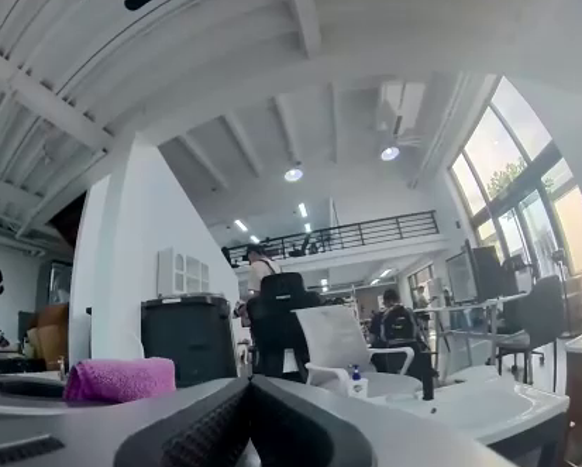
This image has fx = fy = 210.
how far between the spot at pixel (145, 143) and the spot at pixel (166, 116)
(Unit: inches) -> 12.7 in
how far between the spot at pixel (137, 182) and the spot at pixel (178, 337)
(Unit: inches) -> 45.3 in
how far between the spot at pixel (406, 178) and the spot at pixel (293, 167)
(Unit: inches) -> 145.2 in
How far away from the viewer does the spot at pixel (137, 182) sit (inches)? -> 51.8 in
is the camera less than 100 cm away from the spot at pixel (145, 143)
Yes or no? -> No
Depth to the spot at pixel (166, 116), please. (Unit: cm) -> 136.8 cm
